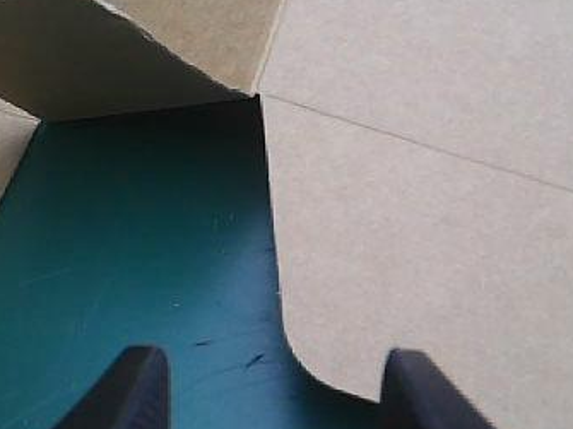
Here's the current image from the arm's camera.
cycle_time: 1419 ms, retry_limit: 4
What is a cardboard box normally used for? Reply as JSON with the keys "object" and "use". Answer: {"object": "cardboard box", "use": "packing, storing or shipping items"}
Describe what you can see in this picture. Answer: Two dark gripper fingers are at the bottom of the view, above plain brown cardboard with fold lines and a rounded corner, lying on a scuffed dark green surface.
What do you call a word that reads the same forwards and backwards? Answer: A palindrome
What distance is the spot at pixel <211, 359> from the camera at? Reply in plain English. Answer: It's roughly 285 mm from the lens.
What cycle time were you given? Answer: The cycle time I was given is 1419 ms.
Could you estimate how far the box at <505, 72> is from the camera? Reply in plain English. Answer: It's roughly 321 mm from the lens.
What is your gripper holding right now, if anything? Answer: My gripper doesn't appear to be holding anything; its two fingers are apart.
